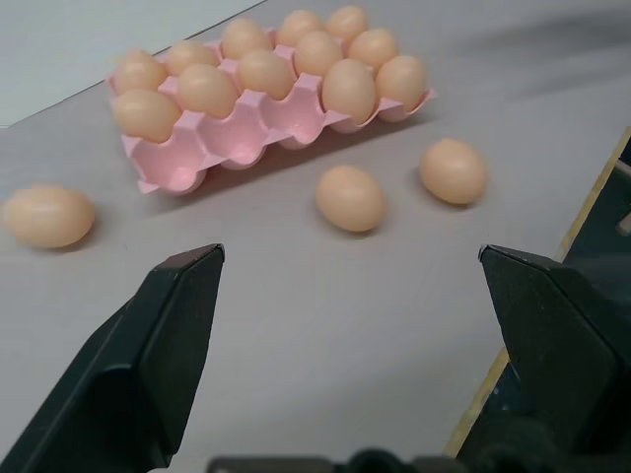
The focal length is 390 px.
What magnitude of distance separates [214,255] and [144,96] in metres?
0.21

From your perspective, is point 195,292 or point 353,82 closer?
point 195,292

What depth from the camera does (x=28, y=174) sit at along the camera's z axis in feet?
0.88

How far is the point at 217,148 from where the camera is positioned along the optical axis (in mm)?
266

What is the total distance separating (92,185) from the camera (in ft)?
0.87

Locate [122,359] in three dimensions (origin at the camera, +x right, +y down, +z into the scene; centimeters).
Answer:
(-3.0, 1.9, 5.9)

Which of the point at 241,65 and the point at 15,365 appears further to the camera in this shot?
the point at 241,65

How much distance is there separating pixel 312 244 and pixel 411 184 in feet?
0.29

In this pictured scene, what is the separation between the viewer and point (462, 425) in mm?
189

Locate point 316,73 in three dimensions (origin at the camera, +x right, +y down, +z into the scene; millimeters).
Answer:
(0, -124, 291)

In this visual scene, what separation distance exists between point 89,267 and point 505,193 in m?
0.28

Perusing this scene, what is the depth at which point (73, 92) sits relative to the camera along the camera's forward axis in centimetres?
32.2

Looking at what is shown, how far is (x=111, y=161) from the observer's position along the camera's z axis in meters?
0.28

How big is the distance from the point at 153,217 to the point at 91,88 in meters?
0.16

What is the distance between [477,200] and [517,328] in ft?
0.65

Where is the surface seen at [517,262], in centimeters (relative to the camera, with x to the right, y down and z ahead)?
(4.6, 0.6, 8.9)

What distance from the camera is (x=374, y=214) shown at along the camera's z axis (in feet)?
0.76

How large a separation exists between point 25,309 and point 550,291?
25.2cm

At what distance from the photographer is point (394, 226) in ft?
0.83

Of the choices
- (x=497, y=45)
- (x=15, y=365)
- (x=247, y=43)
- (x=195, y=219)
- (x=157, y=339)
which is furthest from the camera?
(x=497, y=45)

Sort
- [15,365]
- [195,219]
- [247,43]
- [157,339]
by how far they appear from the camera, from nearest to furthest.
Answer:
1. [157,339]
2. [15,365]
3. [195,219]
4. [247,43]

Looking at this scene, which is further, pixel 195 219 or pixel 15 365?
pixel 195 219

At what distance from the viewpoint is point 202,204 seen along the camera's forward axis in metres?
0.26
